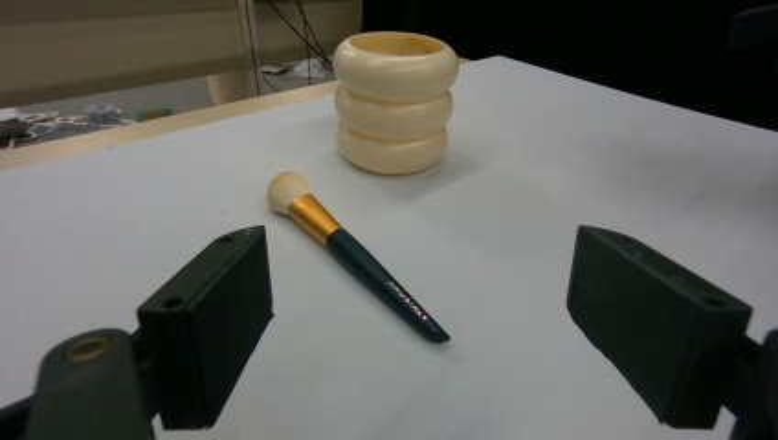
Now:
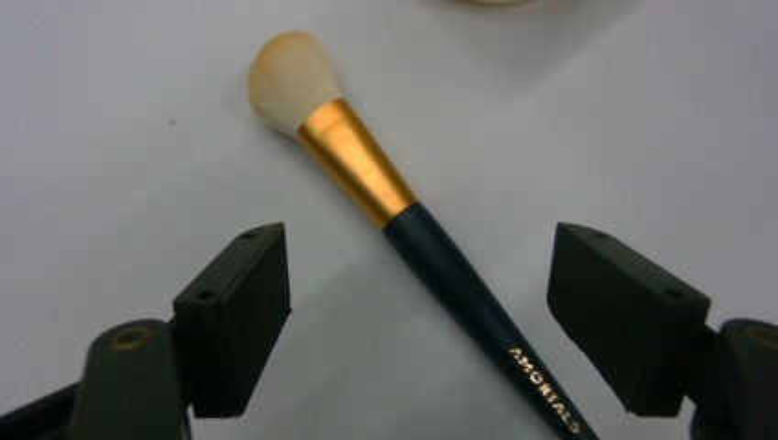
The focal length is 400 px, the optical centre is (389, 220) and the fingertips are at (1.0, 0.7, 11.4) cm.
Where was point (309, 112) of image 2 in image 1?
[294, 197]
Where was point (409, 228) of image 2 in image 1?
[342, 241]
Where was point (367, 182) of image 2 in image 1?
[319, 222]
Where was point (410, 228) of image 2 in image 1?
[342, 241]
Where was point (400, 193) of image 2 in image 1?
[335, 225]
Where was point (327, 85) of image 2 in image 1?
[304, 188]
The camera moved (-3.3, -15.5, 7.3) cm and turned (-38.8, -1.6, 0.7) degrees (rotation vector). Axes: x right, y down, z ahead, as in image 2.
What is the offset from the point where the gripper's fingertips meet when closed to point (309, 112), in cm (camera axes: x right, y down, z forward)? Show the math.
In image 1: (294, 197)
Lens distortion: small
Without the rotation = (294, 197) rotated by (38.8, 1.6, -0.7) degrees = (273, -138)
Parallax in y = -138 - 112 = -250 px
Pixels from centre = -138 - 220 = -358 px
Depth = (focal length * move down - pixels from centre * move ahead) / parallax = (400 * (-15.5) - (-358) * 7.3) / (-250) = (-6200 - (-2613.4)) / (-250) = -3586.6 / (-250) = 14.3 cm
Right of the camera = (x - centre x) * depth / focal length = (309 - 389) * 14.3 / 400 = -2.9 cm
Down from the camera = (y - centre y) * depth / focal length = (112 - 220) * 14.3 / 400 = -3.9 cm
Offset = (right, down, depth) - fingertips = (-2.9, -3.9, 14.3) - (1.0, 0.7, 11.4) = (-3.9, -4.6, 2.9) cm
Between the fingers? no
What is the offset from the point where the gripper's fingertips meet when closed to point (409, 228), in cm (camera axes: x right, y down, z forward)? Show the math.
In image 1: (342, 241)
Lens distortion: small
Without the rotation = (342, 241) rotated by (38.8, 1.6, -0.7) degrees = (343, -67)
Parallax in y = -67 - 228 = -295 px
Pixels from centre = -67 - 220 = -287 px
Depth = (focal length * move down - pixels from centre * move ahead) / parallax = (400 * (-15.5) - (-287) * 7.3) / (-295) = (-6200 - (-2095.1)) / (-295) = -4104.9 / (-295) = 13.9 cm
Right of the camera = (x - centre x) * depth / focal length = (409 - 389) * 13.9 / 400 = 0.7 cm
Down from the camera = (y - centre y) * depth / focal length = (228 - 220) * 13.9 / 400 = 0.3 cm
Offset = (right, down, depth) - fingertips = (0.7, 0.3, 13.9) - (1.0, 0.7, 11.4) = (-0.3, -0.4, 2.5) cm
Between the fingers? no
